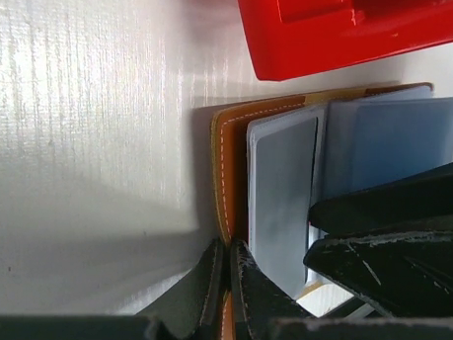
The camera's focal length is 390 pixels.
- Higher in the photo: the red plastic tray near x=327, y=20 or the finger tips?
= The red plastic tray near x=327, y=20.
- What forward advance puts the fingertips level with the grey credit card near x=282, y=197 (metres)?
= 0.018
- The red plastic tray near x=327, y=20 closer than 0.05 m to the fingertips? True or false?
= False.
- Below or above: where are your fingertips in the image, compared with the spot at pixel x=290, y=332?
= Above.
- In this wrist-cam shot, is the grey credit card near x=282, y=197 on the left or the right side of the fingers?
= right
